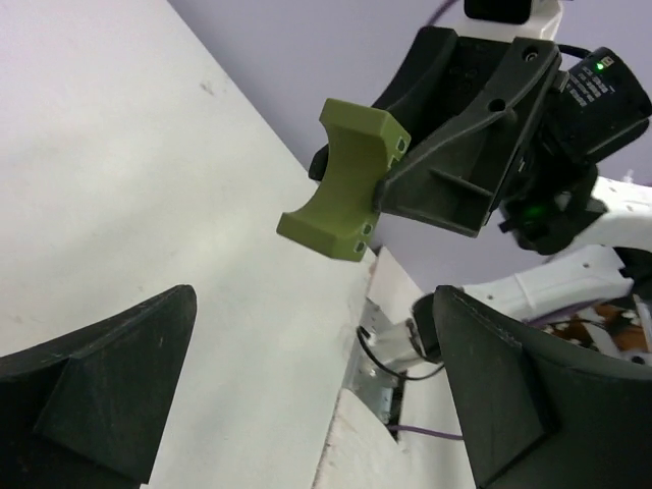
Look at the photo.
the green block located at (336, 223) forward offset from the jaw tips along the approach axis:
5.0 centimetres
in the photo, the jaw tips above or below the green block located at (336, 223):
below
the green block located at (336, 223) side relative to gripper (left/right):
right
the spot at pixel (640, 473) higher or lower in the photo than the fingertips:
lower
